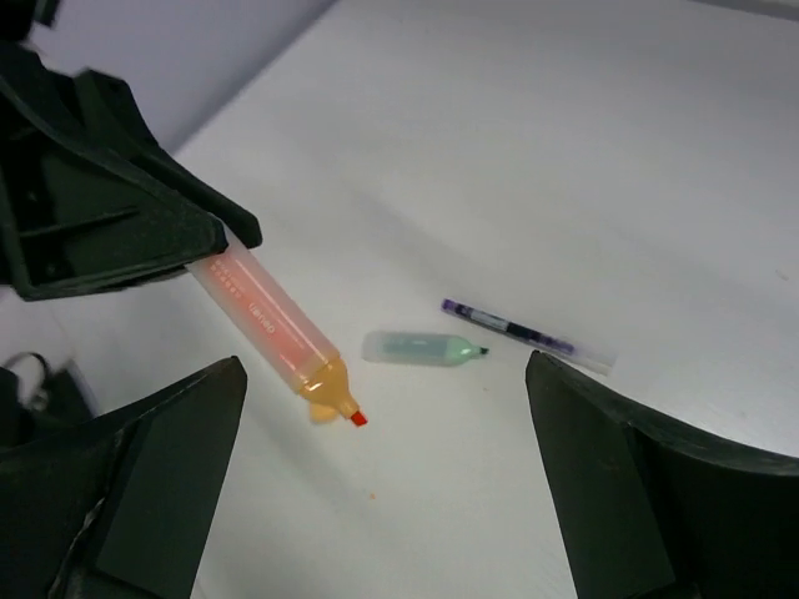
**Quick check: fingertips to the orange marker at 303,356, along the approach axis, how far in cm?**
2.1 centimetres.

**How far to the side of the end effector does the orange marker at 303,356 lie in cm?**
3.1 centimetres to the left.

